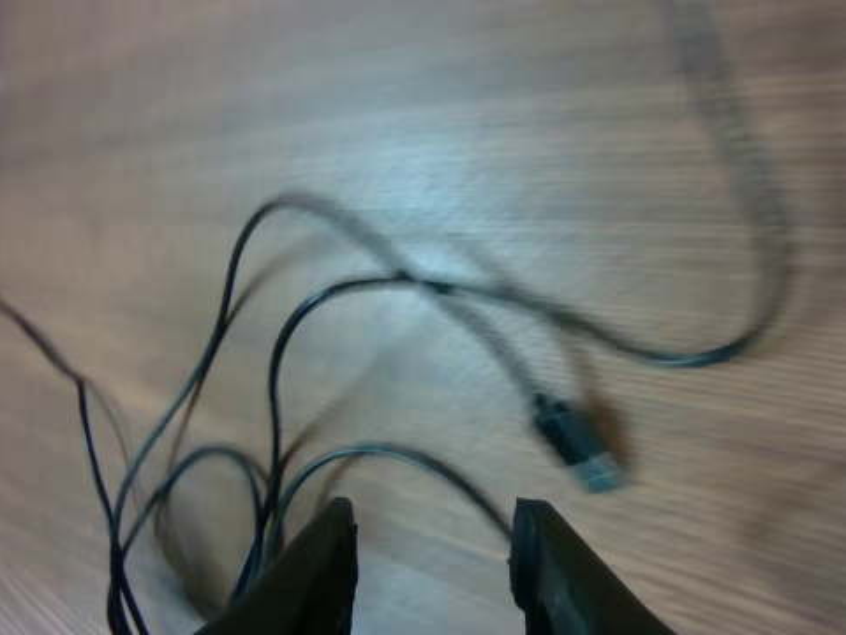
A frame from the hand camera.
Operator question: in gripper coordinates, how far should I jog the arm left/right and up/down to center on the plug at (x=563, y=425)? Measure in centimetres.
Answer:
3.6 cm to the right, 3.1 cm down
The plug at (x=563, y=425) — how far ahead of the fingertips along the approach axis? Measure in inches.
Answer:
2.8 in
